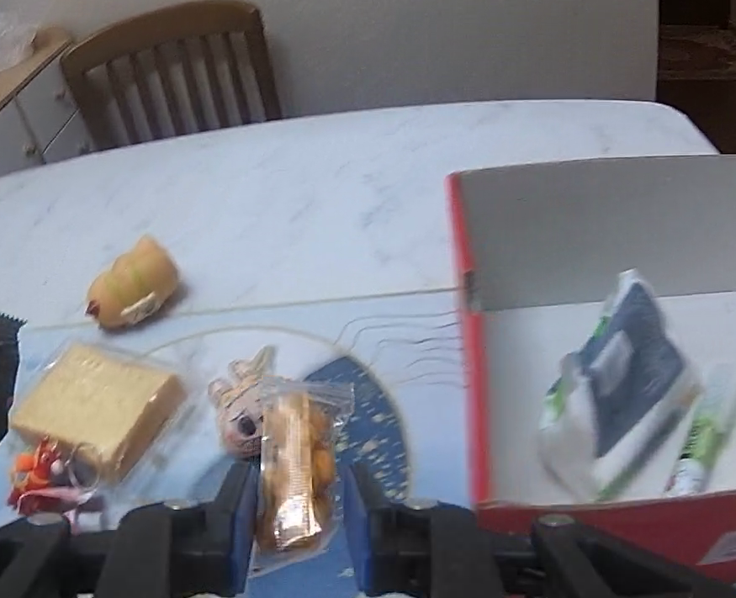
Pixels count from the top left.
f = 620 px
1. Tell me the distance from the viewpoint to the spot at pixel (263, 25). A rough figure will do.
115 cm
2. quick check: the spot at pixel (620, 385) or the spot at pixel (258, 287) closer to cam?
The spot at pixel (620, 385)
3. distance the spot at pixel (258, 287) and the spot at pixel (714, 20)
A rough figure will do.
319 cm
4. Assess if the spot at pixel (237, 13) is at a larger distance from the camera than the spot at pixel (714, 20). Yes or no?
No
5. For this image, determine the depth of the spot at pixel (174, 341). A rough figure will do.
45 cm
